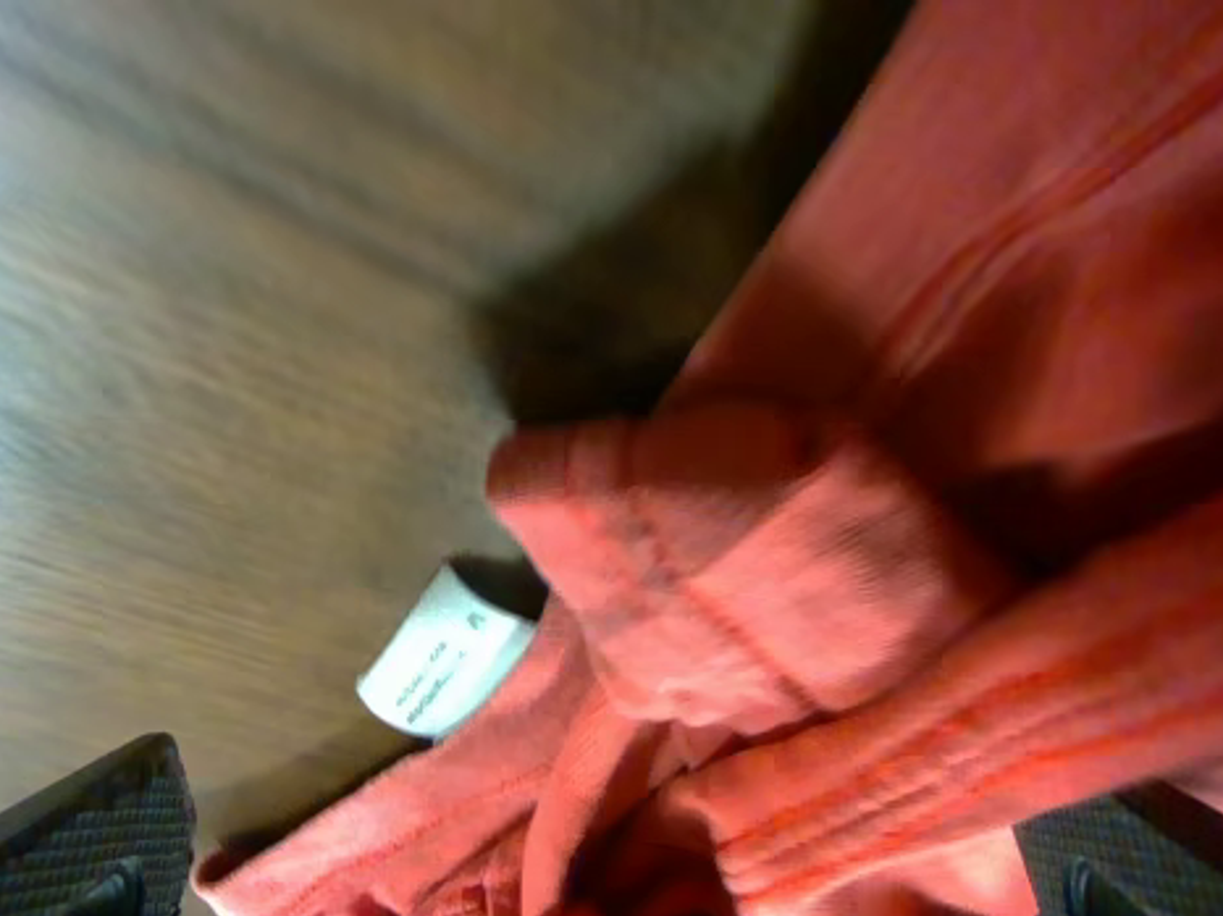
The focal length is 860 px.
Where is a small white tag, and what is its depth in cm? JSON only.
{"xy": [452, 654], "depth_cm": 11.7}
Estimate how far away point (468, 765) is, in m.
0.133
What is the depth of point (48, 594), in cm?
11.1
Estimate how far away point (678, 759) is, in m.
0.128
